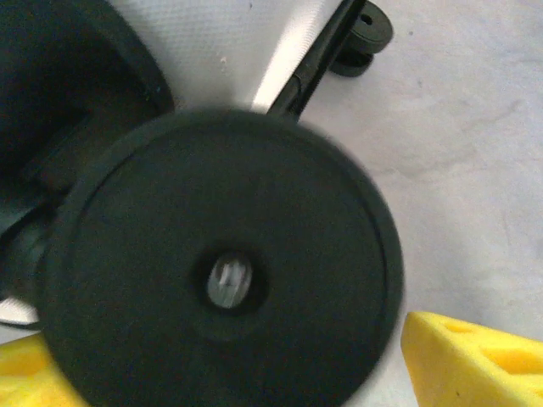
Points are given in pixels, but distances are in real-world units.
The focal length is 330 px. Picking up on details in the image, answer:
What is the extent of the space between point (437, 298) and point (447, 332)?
9.46 inches

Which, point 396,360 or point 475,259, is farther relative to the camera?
point 475,259

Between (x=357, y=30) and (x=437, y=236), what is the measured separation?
0.193 m

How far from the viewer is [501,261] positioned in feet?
1.008

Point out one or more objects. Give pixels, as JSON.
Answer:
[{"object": "wheel", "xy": [221, 271]}]

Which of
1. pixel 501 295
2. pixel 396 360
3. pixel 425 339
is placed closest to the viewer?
pixel 425 339

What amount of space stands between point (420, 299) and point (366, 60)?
8.85 inches

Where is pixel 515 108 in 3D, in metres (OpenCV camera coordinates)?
(0.273, -0.105, 0.362)

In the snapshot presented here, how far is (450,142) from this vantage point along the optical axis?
1.085ft

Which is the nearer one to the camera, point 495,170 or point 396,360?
point 396,360

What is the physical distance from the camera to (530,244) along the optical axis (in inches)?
12.57

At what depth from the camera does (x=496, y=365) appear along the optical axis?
0.063 metres

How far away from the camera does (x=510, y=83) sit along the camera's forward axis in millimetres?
370

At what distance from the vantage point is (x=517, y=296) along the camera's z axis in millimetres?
301

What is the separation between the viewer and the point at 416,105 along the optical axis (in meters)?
0.334

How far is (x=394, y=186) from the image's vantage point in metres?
0.304

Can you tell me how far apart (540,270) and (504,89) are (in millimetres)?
197

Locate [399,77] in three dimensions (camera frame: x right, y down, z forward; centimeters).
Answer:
(13.5, -13.0, 33.8)
